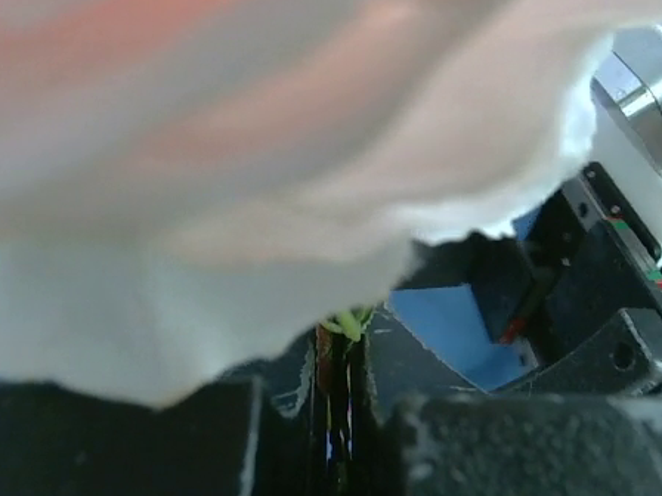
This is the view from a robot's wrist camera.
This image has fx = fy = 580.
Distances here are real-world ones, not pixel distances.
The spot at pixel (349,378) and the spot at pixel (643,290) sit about 0.134 metres from each other.
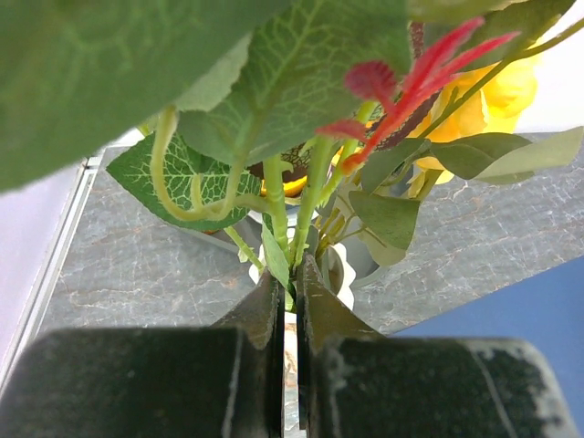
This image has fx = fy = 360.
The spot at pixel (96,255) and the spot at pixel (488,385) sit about 0.601 metres from each other.
